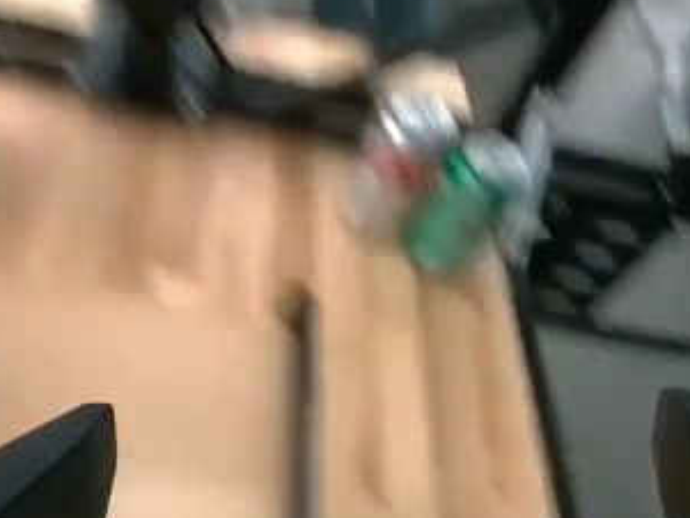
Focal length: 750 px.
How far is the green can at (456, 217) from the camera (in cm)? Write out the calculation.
Physical span ≈ 13.3 cm
Edges: (424, 271), (504, 137)
Span in the image = √((504 − 424)² + (271 − 137)²) = 156 px
Distance = focal length × physical span ÷ span in the image = 750 × 13.3 ÷ 156 = 63.9 cm
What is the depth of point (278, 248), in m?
0.645
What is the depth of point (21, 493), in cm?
7.7
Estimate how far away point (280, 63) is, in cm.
78.9
